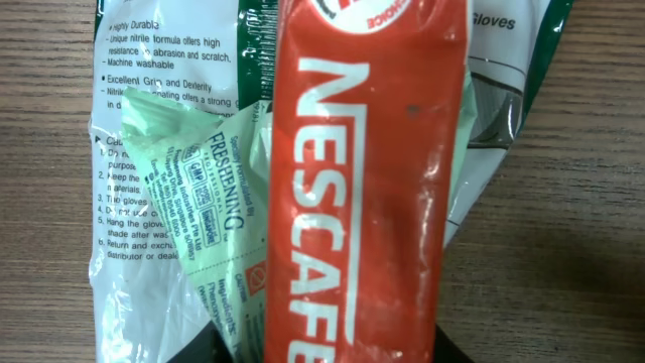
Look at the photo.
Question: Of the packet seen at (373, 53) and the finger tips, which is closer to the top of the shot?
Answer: The packet seen at (373, 53).

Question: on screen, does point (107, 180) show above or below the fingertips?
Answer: Above.

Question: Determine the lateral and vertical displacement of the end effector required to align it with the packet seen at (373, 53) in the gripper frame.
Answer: Right by 0.9 cm, up by 6.8 cm.

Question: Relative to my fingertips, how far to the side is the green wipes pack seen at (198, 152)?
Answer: Left by 2.8 cm.

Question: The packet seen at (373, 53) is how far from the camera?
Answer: ~5.2 cm.

